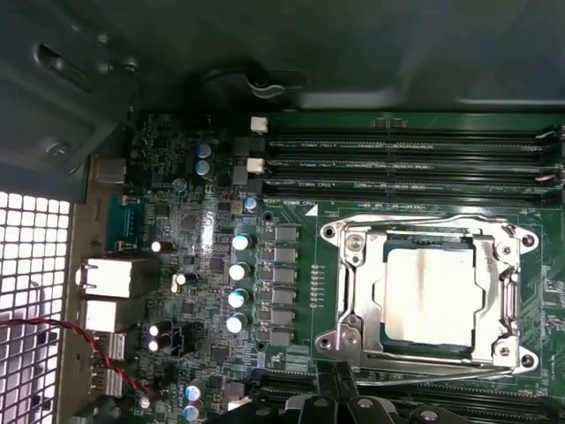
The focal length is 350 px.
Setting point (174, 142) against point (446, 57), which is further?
point (174, 142)

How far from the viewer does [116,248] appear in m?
0.181

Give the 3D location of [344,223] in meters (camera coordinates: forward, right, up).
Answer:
(0.172, 0.030, -0.003)

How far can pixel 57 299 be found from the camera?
0.513 ft

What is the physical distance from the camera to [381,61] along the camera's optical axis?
0.135 metres

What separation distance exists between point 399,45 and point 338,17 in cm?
2.7

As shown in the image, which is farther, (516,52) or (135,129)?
(135,129)

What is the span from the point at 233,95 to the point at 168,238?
79 millimetres

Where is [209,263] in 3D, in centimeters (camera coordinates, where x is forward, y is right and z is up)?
(17.9, -3.8, -2.4)

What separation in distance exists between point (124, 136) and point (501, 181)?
0.191 m

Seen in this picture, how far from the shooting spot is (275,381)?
0.173 meters

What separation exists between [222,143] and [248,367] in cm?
11.5

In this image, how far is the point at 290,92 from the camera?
0.537 ft

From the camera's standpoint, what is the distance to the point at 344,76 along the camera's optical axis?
0.488 feet

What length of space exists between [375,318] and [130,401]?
5.17 inches

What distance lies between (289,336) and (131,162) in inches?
4.75

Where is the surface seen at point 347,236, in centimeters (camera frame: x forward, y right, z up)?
(17.0, 3.1, -0.9)

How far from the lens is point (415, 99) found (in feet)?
0.534

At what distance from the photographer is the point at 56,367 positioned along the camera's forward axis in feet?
0.534

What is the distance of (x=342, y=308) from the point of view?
17.0 centimetres

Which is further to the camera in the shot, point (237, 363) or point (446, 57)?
point (237, 363)
